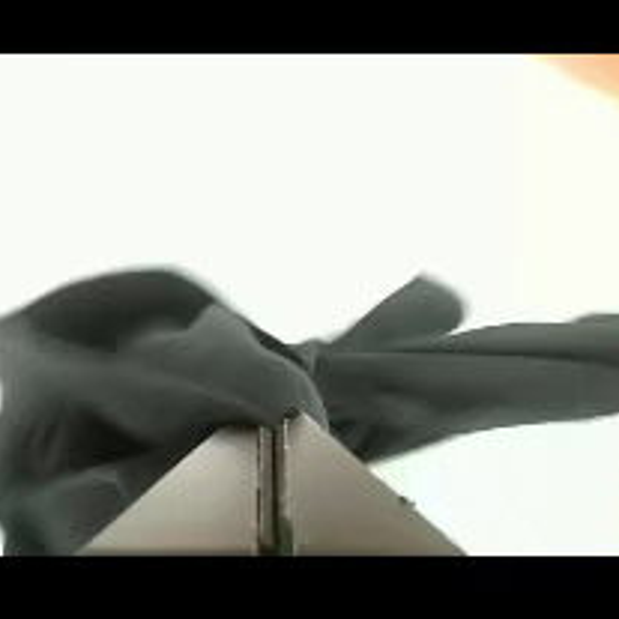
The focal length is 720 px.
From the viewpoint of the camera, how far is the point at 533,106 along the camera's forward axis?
874 millimetres

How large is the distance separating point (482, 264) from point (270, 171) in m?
0.296

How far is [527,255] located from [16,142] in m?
0.581

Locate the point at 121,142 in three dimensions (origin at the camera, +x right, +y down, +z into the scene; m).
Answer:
(-0.118, -0.105, 0.446)

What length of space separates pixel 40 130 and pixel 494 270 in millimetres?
498

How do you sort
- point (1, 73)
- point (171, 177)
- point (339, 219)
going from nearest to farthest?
point (1, 73)
point (171, 177)
point (339, 219)

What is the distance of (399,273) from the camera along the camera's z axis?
0.642 m

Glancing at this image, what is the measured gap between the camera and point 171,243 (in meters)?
0.473

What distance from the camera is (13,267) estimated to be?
39.7 centimetres

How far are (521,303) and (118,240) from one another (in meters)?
0.486

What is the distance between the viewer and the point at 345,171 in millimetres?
602

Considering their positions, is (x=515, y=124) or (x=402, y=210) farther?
(x=515, y=124)

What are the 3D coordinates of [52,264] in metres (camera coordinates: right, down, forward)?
(-0.149, -0.026, 0.413)

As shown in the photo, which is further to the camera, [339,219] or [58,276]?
[339,219]

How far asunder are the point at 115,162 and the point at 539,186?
0.570 m

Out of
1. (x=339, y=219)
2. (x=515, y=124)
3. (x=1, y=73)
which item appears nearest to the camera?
(x=1, y=73)

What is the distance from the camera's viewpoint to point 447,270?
695 millimetres

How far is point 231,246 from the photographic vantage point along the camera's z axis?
51.0 centimetres

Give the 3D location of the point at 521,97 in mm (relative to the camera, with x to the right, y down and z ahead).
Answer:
(249, -249, 854)

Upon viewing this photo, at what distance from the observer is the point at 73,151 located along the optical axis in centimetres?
42.3

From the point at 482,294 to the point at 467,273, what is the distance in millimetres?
31

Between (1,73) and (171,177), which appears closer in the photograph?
(1,73)

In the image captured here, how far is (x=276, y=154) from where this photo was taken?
545mm
